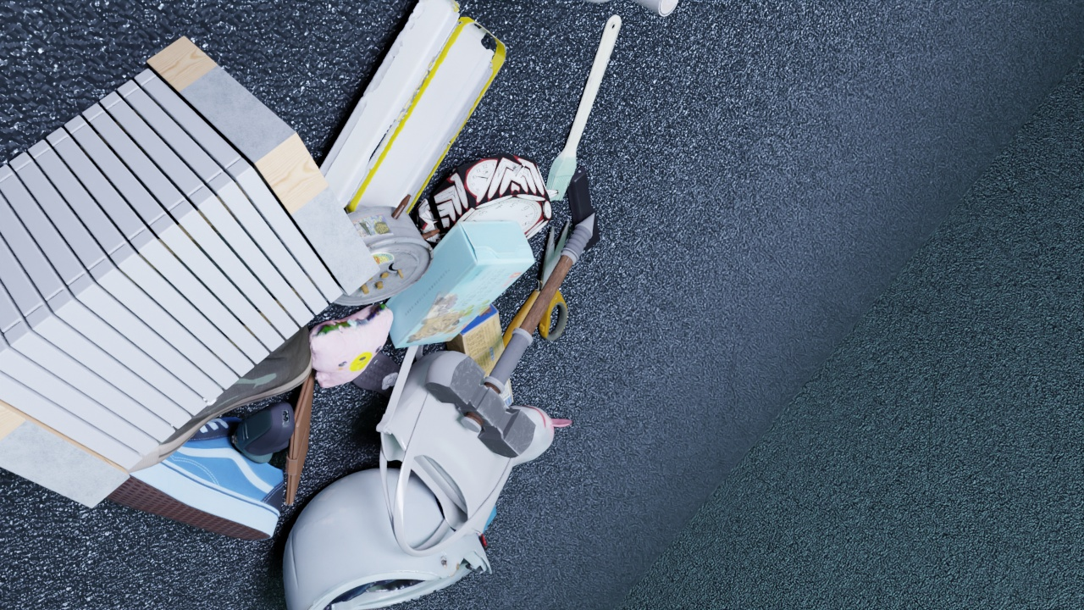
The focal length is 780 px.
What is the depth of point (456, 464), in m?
0.81
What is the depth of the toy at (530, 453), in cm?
107.6
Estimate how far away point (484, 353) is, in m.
0.94
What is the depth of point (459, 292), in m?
0.76
